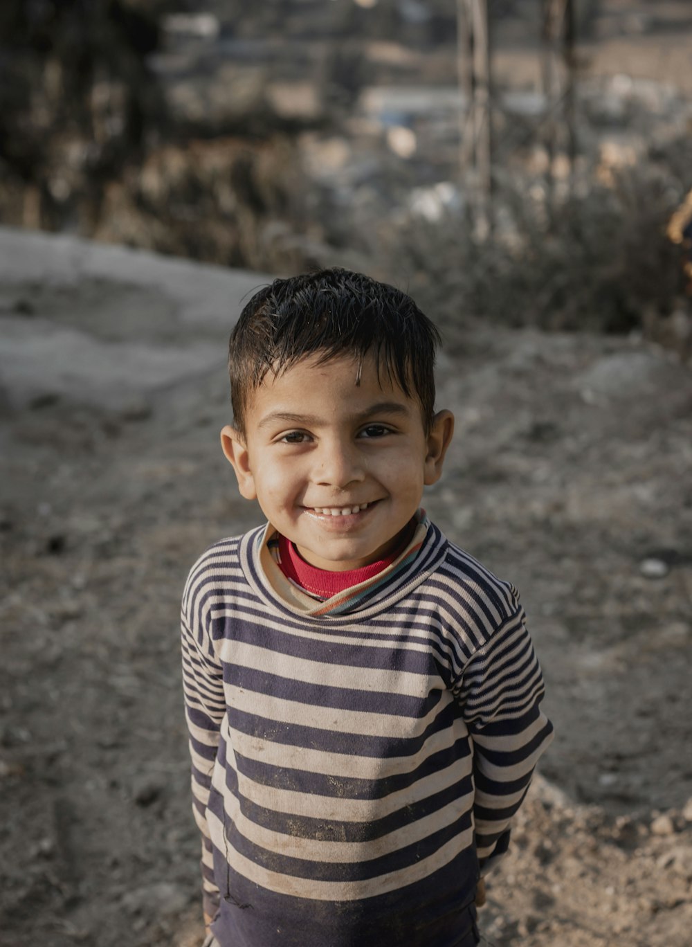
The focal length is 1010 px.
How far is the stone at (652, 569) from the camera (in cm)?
324.4
